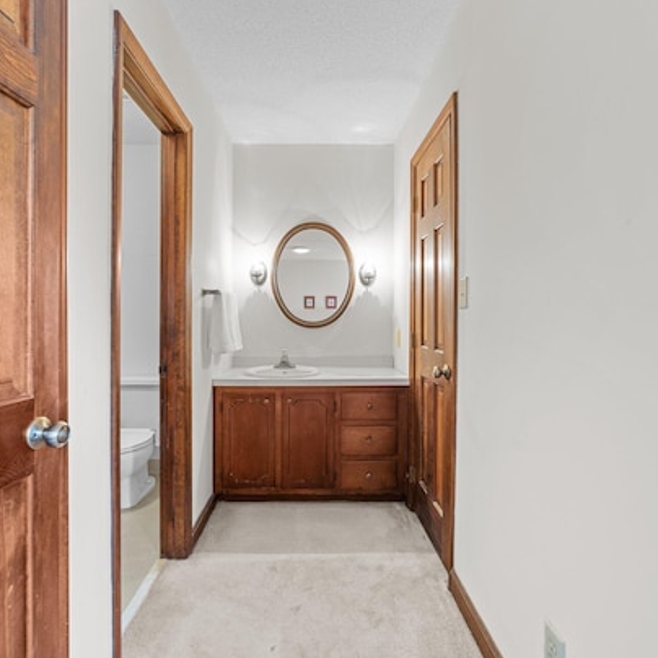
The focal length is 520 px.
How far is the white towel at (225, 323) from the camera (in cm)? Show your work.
Edges: (218, 291), (227, 354)
Actual span: about 38.0 cm
Span in the image = sqrt((227 - 218)^2 + (354 - 291)^2) = 64 px
Distance from the camera = focal length * actual span / span in the image = 520 * 38.0 / 64 = 308.8 cm
